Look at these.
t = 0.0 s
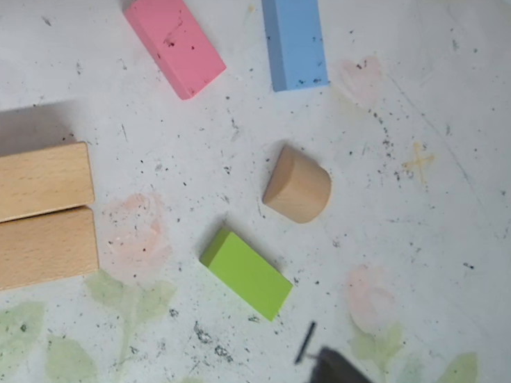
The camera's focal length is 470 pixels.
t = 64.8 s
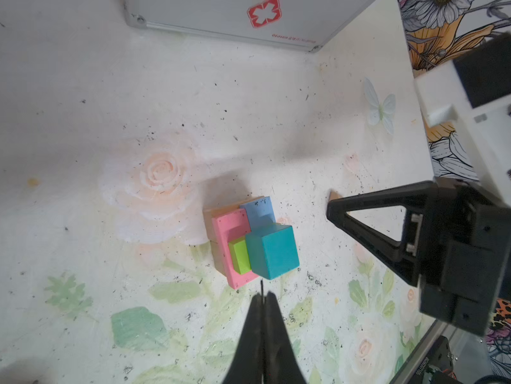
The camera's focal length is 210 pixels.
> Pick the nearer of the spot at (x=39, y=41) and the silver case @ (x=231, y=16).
the spot at (x=39, y=41)
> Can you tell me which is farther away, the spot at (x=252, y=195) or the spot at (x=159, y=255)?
the spot at (x=252, y=195)
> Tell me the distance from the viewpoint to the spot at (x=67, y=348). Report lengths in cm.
17.1 centimeters
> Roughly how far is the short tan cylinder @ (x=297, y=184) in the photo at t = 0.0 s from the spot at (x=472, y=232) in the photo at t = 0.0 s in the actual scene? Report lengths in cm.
14.8 centimeters
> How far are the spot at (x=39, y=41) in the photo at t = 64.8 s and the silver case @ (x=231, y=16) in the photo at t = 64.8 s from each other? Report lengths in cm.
16.2 centimeters
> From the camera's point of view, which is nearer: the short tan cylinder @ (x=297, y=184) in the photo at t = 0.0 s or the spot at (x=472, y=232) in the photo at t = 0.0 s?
the short tan cylinder @ (x=297, y=184) in the photo at t = 0.0 s
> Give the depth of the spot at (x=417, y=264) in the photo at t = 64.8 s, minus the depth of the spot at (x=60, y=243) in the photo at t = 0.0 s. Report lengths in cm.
-7.5 centimeters
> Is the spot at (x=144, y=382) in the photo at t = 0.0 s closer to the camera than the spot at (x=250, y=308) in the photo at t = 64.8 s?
no
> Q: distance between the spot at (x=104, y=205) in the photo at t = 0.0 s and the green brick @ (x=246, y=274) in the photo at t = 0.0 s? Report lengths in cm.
9.0 centimeters
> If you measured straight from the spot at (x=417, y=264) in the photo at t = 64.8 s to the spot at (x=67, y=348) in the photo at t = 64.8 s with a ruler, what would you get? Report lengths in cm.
25.9 centimeters
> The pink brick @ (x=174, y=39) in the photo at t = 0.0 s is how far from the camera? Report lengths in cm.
25.5 centimeters
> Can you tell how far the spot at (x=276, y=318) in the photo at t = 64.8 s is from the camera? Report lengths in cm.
7.9 centimeters
